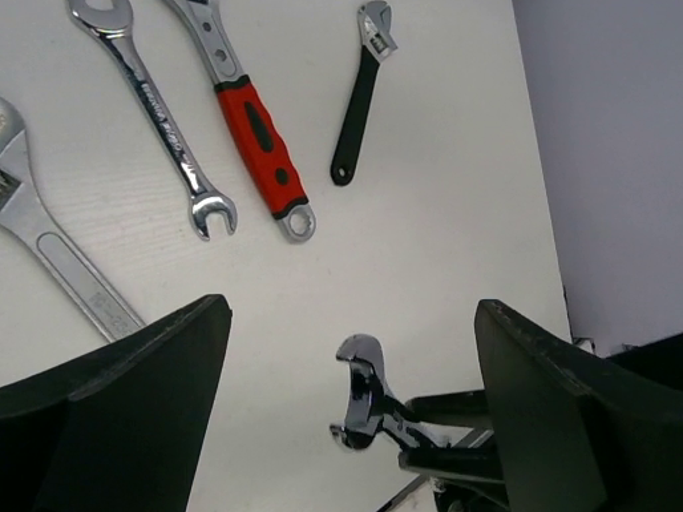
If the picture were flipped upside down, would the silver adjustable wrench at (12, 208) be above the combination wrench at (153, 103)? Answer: Yes
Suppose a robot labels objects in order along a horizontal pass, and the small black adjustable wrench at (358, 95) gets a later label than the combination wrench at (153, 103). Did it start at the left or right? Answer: Left
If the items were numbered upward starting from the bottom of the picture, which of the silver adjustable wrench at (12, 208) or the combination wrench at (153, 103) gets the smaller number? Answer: The silver adjustable wrench
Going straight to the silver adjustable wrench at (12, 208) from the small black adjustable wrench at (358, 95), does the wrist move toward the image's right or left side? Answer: Left
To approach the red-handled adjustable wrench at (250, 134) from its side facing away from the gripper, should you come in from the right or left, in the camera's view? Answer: Left
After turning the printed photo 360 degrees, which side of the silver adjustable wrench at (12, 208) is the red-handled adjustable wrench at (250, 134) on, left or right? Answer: Right
